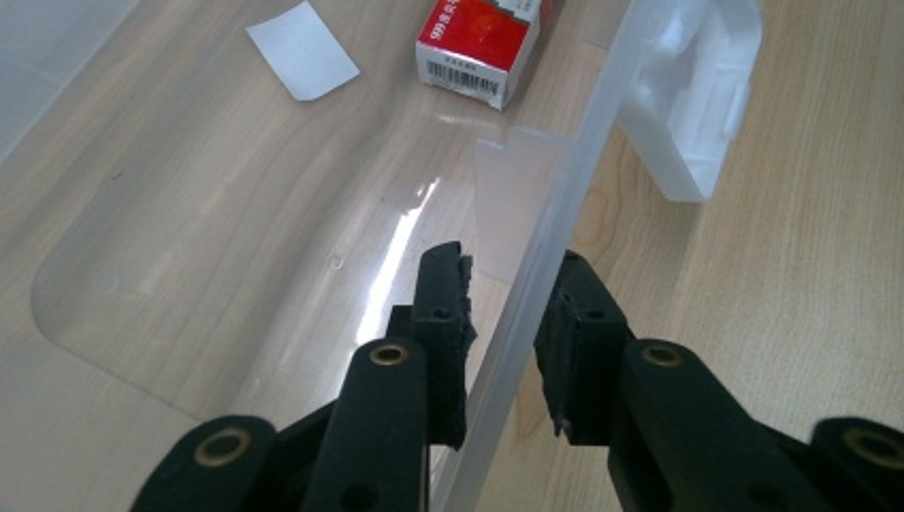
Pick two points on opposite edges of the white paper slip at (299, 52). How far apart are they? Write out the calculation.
Actual size ~ 3.2 cm
Endpoints: (276, 70), (329, 31)
Size in pixels = sqrt((329 - 276)**2 + (70 - 31)**2) = 66 px
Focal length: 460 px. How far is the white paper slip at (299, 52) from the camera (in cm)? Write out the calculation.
Distance from the camera = focal length * actual size / size in pixels = 460 * 3.2 / 66 = 22.3 cm
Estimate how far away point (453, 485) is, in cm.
7.8
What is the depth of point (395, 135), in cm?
20.0
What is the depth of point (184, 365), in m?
0.170
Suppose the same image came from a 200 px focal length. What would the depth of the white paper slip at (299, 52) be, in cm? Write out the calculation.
Distance from the camera = focal length * actual size / size in pixels = 200 * 3.2 / 66 = 9.7 cm
